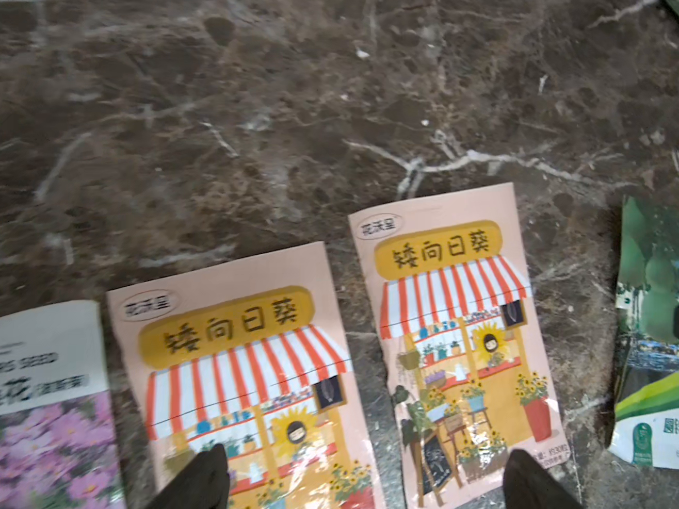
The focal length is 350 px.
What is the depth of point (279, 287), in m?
0.193
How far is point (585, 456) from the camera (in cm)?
23.2
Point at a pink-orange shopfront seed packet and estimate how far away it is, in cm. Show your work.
Pixel: (229, 333)
Opposite edges: (152, 455), (360, 405)
Size in pixels = √((360 - 152)² + (455 - 405)²) = 214 px
Real size ≈ 10.6 cm
Depth = focal length × real size / size in pixels = 350 × 10.6 / 214 = 17.3 cm
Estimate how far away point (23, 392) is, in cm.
15.6
